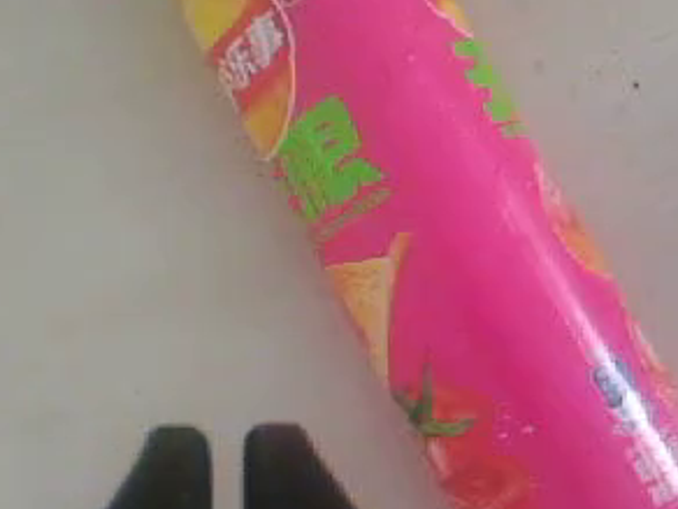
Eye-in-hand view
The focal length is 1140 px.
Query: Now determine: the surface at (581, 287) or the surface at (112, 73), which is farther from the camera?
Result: surface at (112, 73)
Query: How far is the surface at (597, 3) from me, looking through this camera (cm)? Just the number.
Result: 39.0
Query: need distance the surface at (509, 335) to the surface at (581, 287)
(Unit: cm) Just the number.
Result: 2.6
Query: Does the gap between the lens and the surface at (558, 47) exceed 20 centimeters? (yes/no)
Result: Yes
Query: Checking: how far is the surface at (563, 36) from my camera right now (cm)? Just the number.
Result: 38.6
